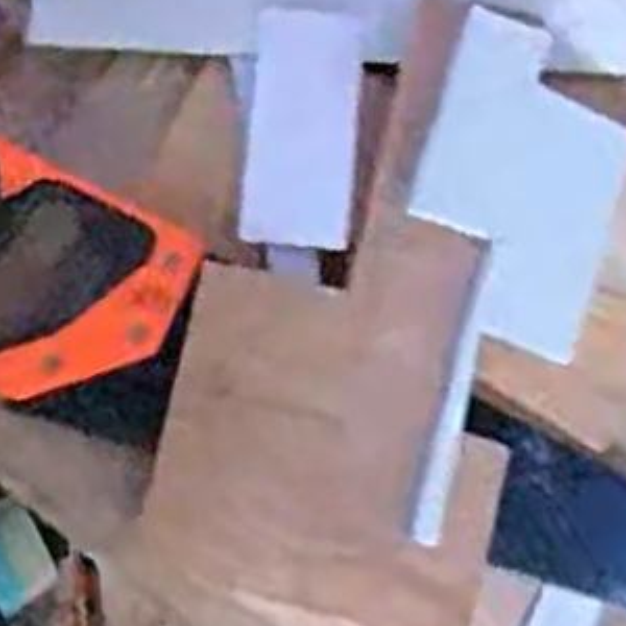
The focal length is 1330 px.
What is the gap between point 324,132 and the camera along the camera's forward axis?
65.7 cm

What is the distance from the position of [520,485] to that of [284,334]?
0.13 m

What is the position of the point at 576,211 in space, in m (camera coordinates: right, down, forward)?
(0.126, -0.049, 0.649)

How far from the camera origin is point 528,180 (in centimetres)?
64.4

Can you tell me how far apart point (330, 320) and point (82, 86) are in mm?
174

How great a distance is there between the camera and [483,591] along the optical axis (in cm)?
64.8

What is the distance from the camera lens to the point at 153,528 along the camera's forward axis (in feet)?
2.11

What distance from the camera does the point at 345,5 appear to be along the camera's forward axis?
672mm

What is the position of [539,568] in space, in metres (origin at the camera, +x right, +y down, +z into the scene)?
(0.107, 0.121, 0.657)

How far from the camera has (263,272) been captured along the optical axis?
642 mm

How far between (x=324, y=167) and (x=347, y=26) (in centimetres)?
7.8

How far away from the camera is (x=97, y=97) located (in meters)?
0.66

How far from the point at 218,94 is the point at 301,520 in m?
0.21

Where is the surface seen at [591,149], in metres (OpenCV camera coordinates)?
(0.133, -0.079, 0.648)

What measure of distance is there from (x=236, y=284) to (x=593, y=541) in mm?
211

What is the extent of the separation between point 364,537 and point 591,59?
0.879 feet

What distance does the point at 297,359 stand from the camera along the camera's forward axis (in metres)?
0.64

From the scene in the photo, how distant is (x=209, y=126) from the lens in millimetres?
661
